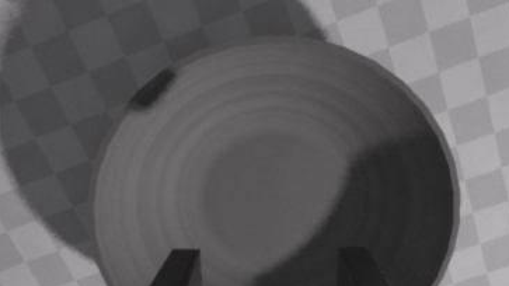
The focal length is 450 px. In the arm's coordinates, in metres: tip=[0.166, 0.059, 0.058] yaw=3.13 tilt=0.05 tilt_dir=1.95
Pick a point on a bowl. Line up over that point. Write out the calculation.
Bowl: at (274, 195)
Where the gripper would land: (265, 192)
Offset right in the picture ≈ 0.004 m
Offset up in the picture ≈ -0.002 m
Picture right, in the arm's axes = (cos(yaw), sin(yaw)) = (cos(3.13), sin(3.13)) = (-1.000, 0.012)
Picture up, in the arm's axes = (-sin(yaw), cos(yaw)) = (-0.012, -1.000)
Move = offset right · picture right + offset up · picture up = 0.004 · (-1.000, 0.012) + (-0.002) · (-0.012, -1.000) = (-0.004, 0.002) m
Target = tip + move = (0.166, 0.059) + (-0.004, 0.002) = (0.162, 0.061) m
Length of the move = √((-0.004)² + 0.002²) = 0.004 m
Lined up already (within 0.02 m)? 0.004 < 0.02, so yes
